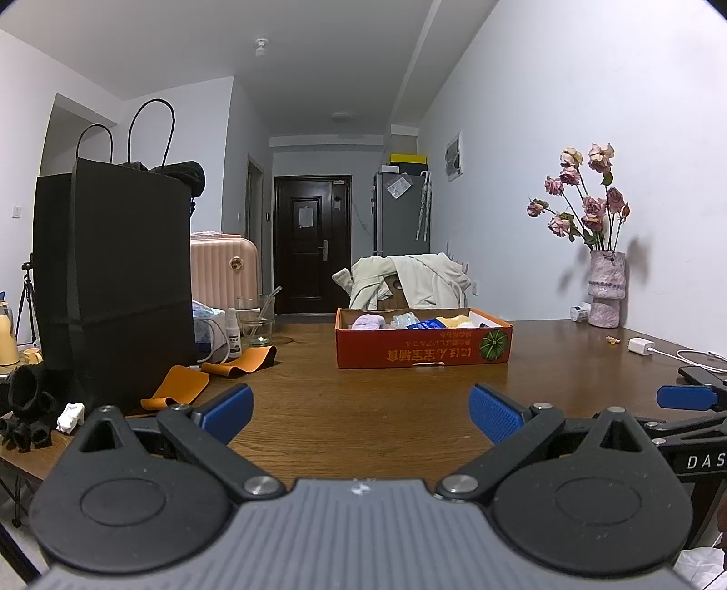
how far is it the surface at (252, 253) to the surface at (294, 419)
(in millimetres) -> ~501 mm
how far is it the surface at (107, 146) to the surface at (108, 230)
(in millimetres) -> ~3559 mm
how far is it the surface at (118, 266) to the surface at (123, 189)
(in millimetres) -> ~100 mm
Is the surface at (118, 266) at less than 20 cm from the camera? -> No
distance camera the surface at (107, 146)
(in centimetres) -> ~250.7 cm
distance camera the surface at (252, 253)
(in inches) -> ~30.7 in
